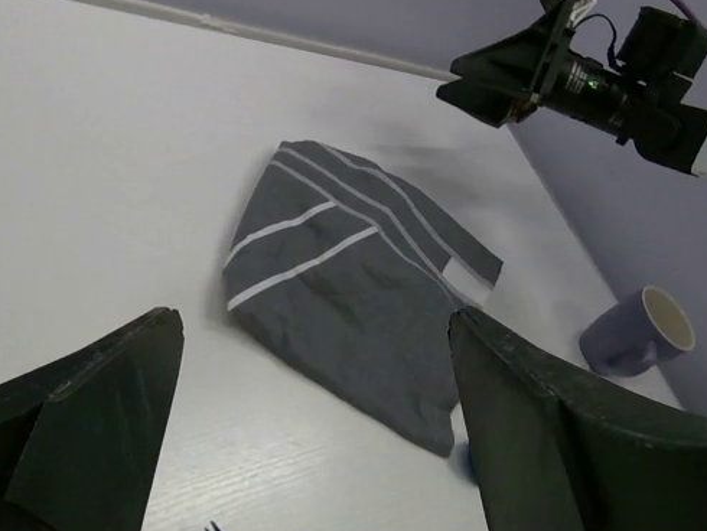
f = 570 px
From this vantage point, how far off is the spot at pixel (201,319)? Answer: The spot at pixel (201,319) sits about 0.431 m away.
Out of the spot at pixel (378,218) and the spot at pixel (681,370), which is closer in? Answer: The nearer one is the spot at pixel (378,218).
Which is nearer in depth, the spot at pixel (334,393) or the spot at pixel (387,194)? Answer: It's the spot at pixel (334,393).
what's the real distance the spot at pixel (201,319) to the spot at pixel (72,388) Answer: About 0.349 m, straight-line.
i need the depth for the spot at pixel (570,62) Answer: The depth is 0.534 m.
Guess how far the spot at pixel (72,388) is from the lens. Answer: It's roughly 0.090 m from the lens.
